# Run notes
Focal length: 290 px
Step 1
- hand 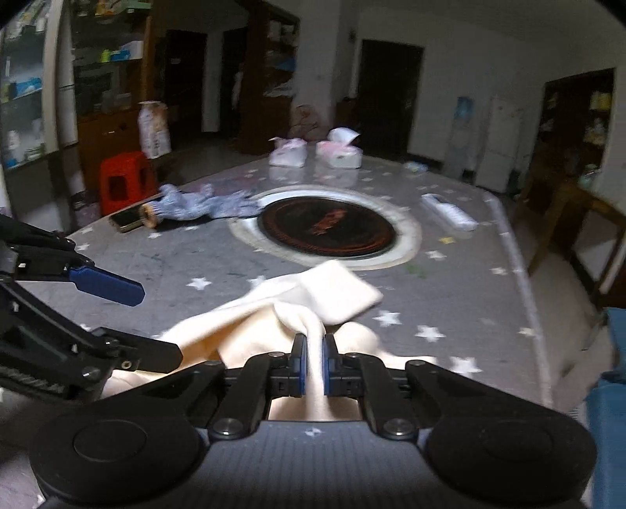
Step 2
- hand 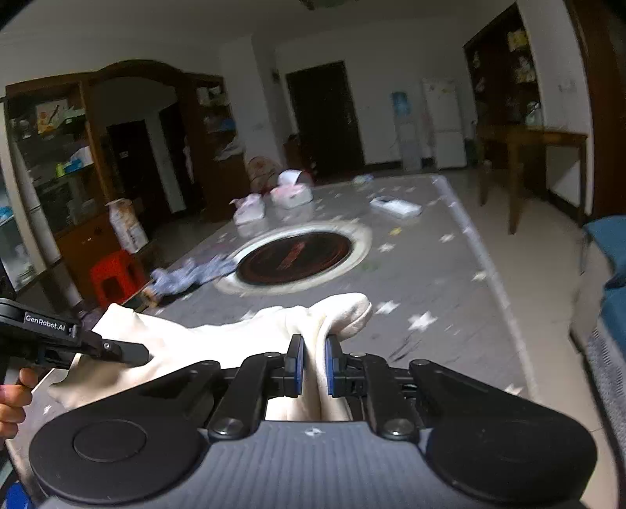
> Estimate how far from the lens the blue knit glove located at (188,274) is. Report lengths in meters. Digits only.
0.55
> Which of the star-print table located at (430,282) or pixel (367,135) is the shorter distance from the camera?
star-print table located at (430,282)
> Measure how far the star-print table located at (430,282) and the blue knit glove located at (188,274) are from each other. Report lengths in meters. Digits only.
0.45
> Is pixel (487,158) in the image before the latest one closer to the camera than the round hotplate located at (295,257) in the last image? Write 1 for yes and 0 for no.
0
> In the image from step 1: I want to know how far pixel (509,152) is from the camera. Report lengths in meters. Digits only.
3.26
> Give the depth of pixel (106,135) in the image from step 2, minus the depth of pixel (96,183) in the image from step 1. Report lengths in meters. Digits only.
1.81
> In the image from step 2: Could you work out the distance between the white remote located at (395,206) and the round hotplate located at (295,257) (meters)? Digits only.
0.28
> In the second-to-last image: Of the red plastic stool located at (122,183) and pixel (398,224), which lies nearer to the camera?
pixel (398,224)
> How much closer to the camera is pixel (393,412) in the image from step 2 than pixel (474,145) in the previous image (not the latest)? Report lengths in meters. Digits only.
3.66
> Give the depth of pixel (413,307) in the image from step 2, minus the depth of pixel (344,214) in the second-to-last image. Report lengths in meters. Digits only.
-0.17
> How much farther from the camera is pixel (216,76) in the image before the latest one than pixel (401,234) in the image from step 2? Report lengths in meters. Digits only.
3.31
